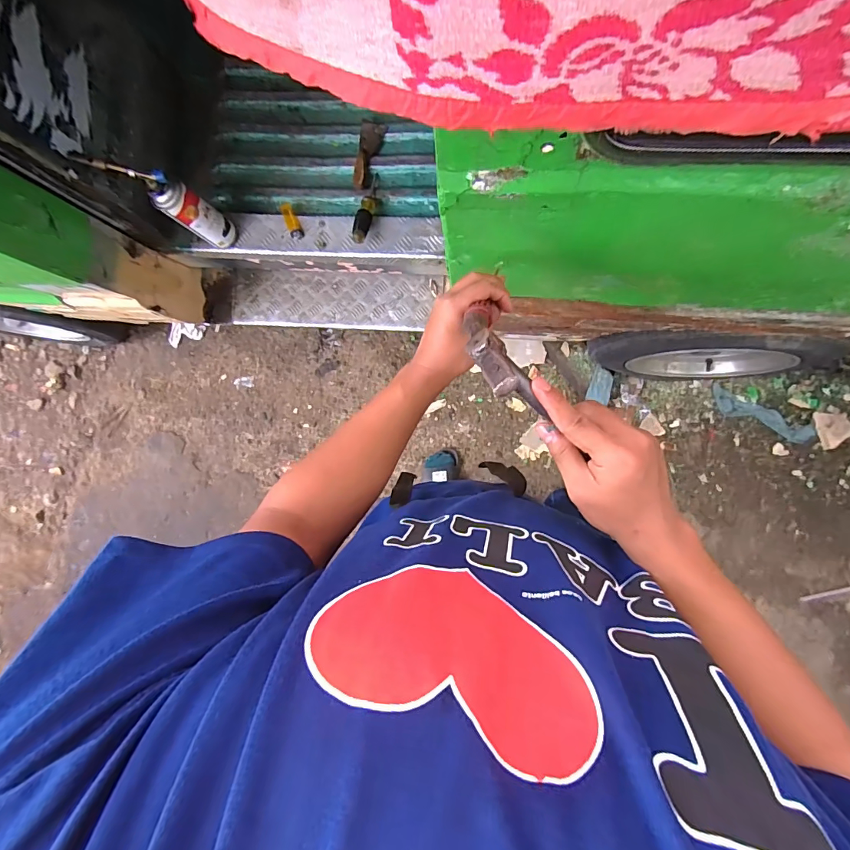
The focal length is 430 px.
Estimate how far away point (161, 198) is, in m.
0.78
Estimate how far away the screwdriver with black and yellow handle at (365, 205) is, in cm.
90.5
